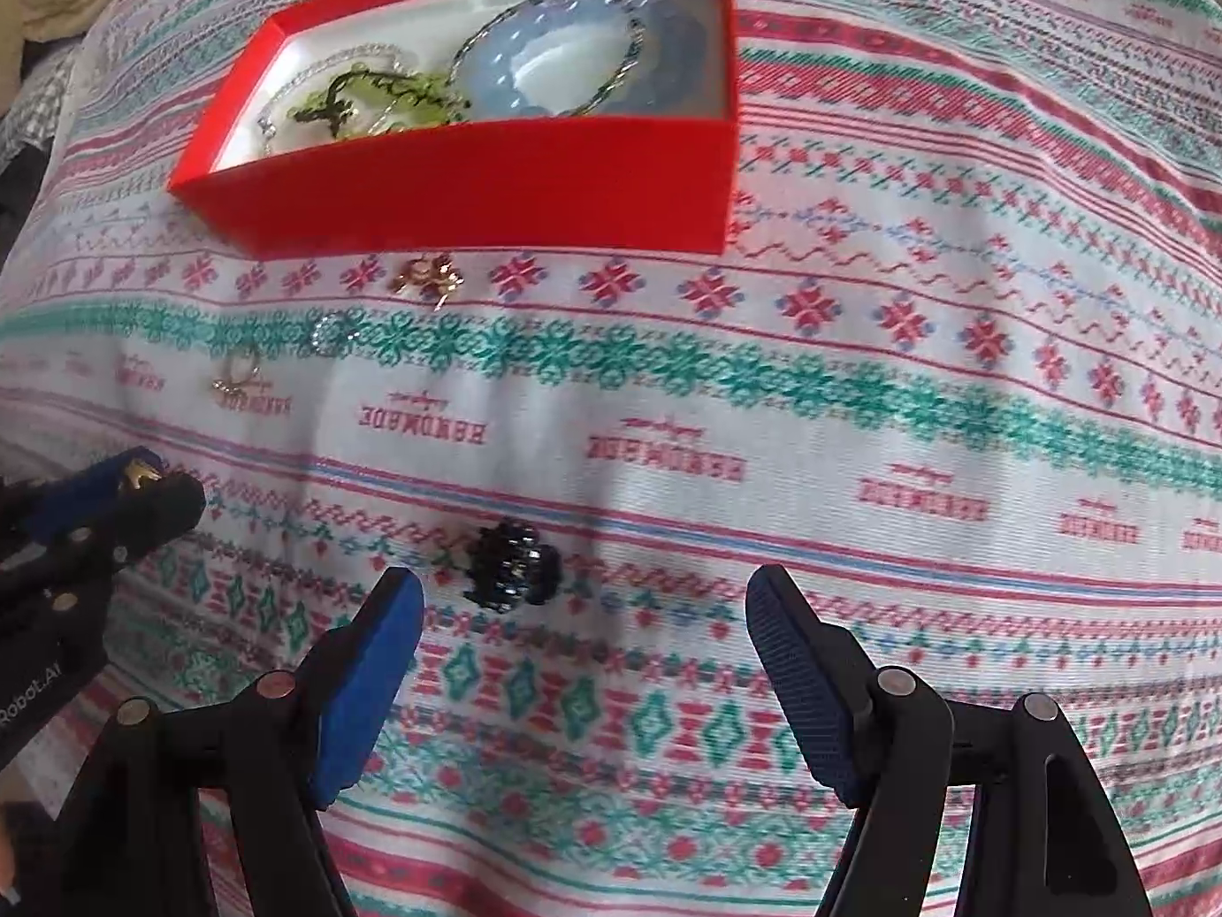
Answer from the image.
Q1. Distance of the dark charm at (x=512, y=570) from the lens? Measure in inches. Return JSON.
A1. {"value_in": 5.1}

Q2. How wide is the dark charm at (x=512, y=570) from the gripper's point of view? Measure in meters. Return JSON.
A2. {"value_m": 0.023}

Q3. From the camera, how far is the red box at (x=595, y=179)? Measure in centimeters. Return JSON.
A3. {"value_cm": 12.5}

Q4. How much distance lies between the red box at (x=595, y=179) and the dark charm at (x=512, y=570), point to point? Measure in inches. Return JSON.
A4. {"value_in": 3.9}

